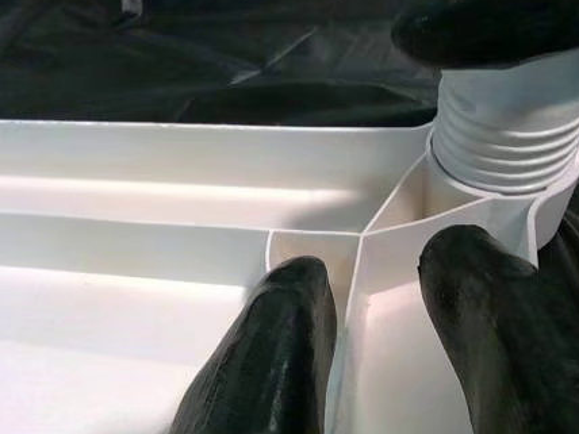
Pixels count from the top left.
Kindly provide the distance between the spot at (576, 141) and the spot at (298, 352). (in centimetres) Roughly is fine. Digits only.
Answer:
13
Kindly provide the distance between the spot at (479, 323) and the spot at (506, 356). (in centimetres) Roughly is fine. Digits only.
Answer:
1
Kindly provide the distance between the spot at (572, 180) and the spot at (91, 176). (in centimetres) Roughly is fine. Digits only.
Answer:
20
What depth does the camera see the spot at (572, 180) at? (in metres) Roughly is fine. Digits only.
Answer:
0.17
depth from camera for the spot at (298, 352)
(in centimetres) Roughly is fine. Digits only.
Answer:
7
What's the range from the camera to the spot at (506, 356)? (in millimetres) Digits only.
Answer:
64
